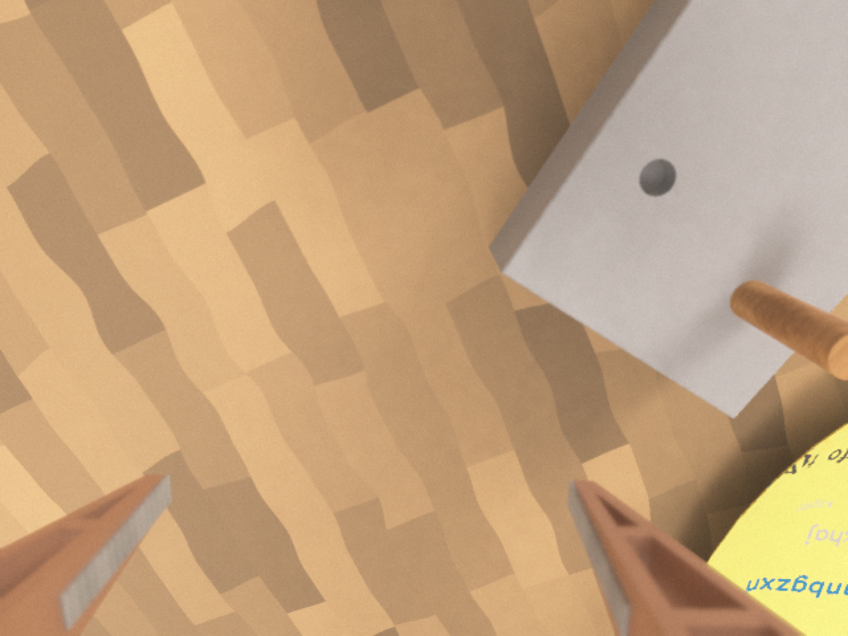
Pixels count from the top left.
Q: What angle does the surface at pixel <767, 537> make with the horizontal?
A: 20 deg
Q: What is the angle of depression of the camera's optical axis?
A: 71 deg
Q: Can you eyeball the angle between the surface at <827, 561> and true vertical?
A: 90 deg
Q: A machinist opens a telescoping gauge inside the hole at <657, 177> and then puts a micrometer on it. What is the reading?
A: 9 mm
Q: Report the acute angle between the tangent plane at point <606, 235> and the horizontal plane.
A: 0 deg
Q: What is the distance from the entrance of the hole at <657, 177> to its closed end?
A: 7 mm
